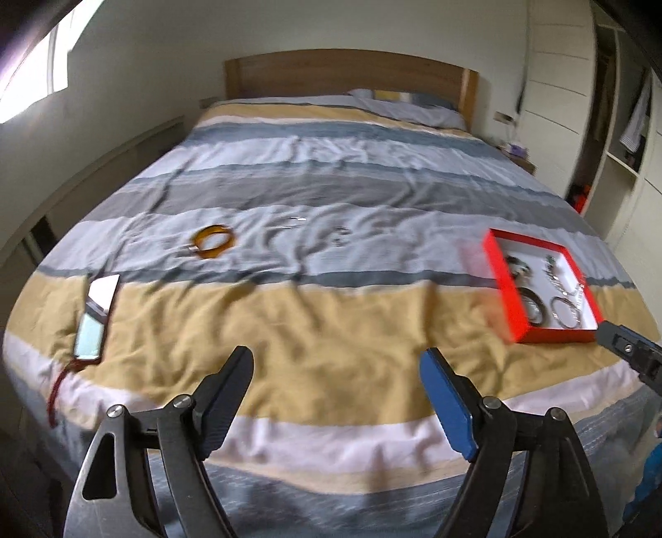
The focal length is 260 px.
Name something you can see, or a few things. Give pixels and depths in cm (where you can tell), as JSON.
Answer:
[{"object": "white wardrobe", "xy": [620, 137]}, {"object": "phone", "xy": [96, 319]}, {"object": "amber bangle", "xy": [213, 242]}, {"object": "red box", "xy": [496, 269], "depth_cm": 34.4}, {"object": "wooden headboard", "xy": [347, 77], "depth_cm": 132.7}]

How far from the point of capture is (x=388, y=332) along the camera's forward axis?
10.54 inches

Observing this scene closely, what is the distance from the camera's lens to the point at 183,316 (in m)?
0.28

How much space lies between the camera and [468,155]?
848 mm

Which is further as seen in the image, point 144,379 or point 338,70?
point 338,70

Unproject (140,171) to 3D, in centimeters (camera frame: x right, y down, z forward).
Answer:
(-130.2, -73.2, 119.9)

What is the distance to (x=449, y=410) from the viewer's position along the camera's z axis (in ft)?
0.26

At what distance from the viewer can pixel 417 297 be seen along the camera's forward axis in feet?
0.98

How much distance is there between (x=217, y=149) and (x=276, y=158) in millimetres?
323

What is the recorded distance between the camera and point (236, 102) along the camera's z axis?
3.894ft

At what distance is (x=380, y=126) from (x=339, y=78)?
699 millimetres

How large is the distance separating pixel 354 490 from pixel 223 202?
0.52 m

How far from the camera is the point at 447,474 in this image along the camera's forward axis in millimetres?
159

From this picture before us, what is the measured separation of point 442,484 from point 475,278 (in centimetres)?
28.5

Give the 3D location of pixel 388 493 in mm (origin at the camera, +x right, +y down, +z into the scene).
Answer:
(42, 170, 150)

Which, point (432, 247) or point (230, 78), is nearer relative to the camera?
point (432, 247)

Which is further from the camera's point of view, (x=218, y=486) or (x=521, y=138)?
(x=521, y=138)

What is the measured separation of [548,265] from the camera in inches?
14.12
